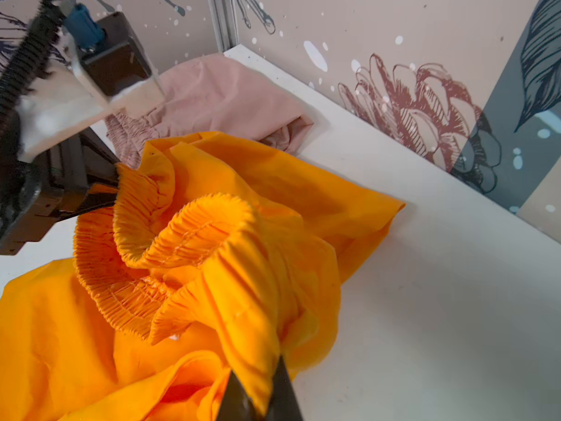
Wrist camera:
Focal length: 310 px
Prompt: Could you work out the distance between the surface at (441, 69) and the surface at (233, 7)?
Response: 47.4cm

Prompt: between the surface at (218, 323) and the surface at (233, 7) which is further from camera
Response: the surface at (233, 7)

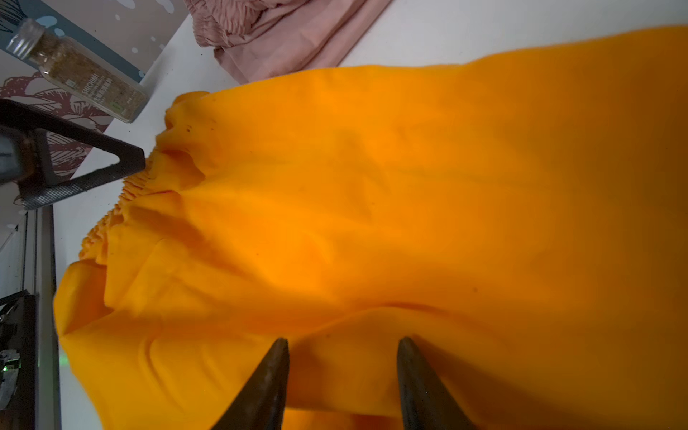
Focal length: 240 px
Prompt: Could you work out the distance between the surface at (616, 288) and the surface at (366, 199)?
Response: 9.4cm

